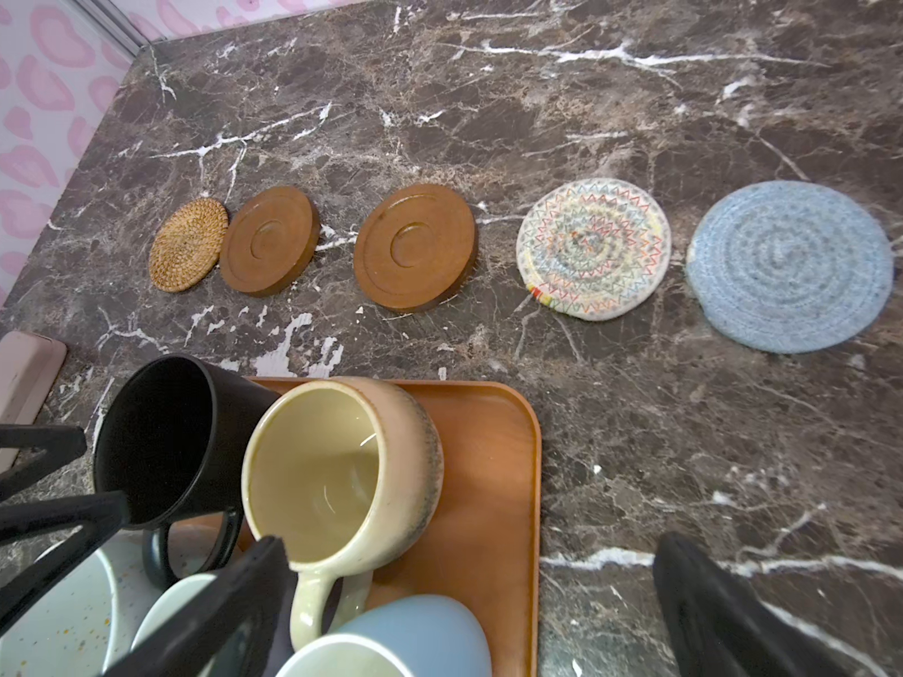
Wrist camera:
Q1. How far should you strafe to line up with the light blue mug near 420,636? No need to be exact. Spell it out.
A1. left two centimetres

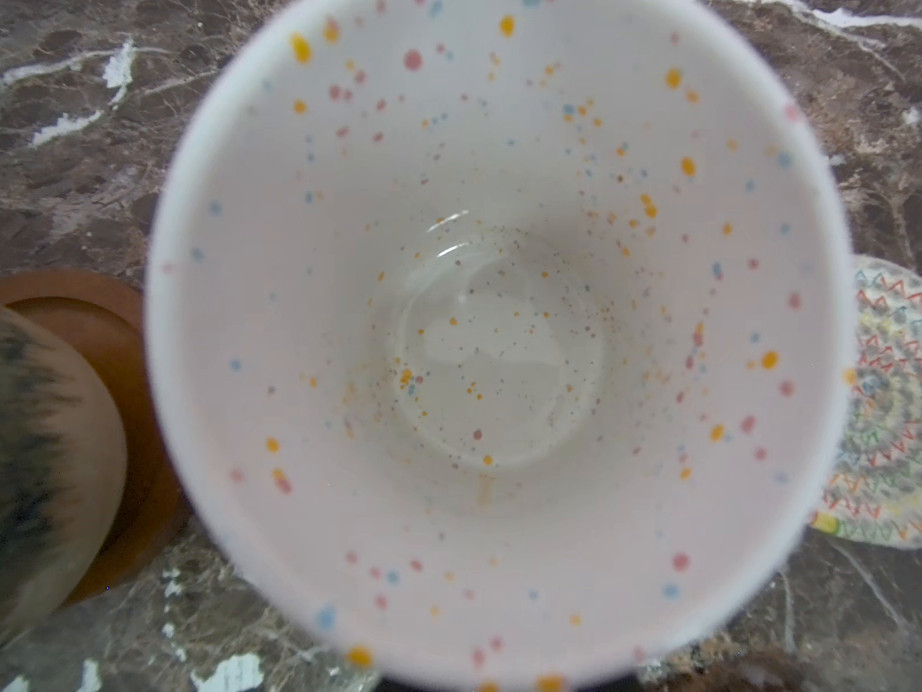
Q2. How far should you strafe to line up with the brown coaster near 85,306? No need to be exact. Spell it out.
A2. left fifteen centimetres

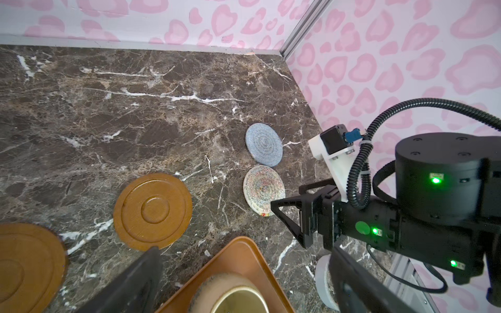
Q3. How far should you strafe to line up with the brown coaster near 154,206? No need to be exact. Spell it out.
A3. left fourteen centimetres

